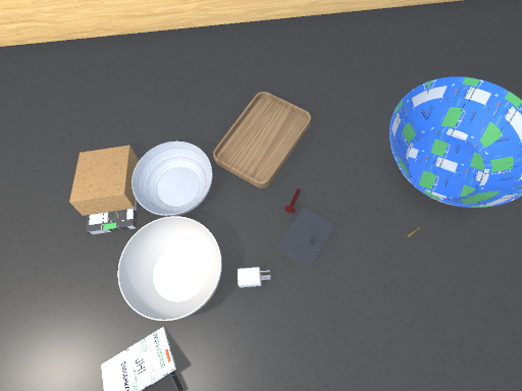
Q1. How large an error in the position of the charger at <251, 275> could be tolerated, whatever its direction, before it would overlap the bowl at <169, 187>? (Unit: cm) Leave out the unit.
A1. 13

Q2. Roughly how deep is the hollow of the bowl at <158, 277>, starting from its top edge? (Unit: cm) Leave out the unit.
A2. 6

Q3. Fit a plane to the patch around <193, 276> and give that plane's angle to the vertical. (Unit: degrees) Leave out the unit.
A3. 90

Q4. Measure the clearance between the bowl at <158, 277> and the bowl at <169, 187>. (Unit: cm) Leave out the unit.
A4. 1

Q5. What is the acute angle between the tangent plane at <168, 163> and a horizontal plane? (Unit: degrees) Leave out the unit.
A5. 38

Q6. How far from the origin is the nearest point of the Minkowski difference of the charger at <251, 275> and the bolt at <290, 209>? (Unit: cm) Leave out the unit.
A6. 11

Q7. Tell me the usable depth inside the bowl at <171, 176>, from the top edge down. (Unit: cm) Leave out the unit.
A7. 4

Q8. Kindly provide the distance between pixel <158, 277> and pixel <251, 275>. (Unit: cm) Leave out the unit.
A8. 16

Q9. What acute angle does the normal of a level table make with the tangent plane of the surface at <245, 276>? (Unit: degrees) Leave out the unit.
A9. 89

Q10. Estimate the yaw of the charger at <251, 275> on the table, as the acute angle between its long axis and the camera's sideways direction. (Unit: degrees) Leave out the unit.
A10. 4

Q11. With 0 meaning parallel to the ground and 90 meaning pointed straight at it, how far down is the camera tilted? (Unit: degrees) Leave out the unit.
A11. 67

